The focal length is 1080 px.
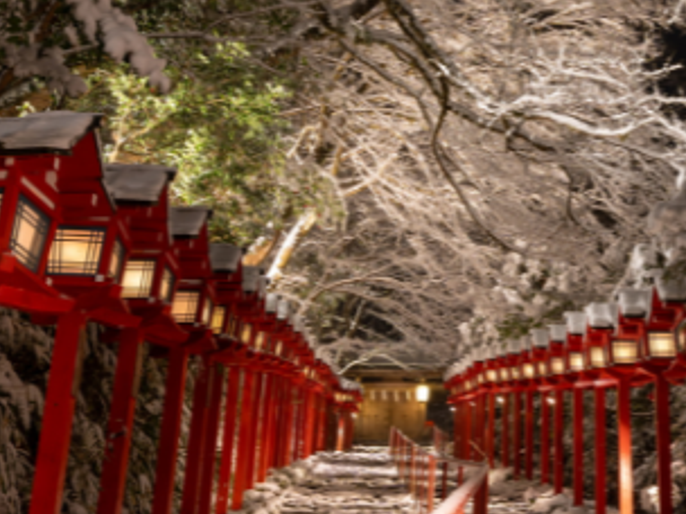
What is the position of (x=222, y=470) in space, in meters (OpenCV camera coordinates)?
(-1.56, 3.03, 17.10)

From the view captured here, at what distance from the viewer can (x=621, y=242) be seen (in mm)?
16013

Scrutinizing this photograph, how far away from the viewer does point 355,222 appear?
89.8 ft

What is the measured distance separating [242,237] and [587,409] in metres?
18.1

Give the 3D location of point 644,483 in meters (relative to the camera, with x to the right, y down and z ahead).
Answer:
(7.17, 5.42, 25.52)

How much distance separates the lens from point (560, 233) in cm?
1556

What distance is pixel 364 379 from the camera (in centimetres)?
7093

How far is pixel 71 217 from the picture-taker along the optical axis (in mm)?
8111

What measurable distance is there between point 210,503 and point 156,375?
200 cm

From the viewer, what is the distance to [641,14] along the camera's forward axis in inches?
582

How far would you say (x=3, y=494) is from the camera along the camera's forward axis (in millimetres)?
9357

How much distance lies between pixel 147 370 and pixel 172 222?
4.90 meters

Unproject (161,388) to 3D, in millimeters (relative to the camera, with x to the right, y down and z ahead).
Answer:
(-2382, 1806, 16813)

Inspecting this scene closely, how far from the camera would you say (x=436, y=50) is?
476 inches

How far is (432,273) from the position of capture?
29.3 meters
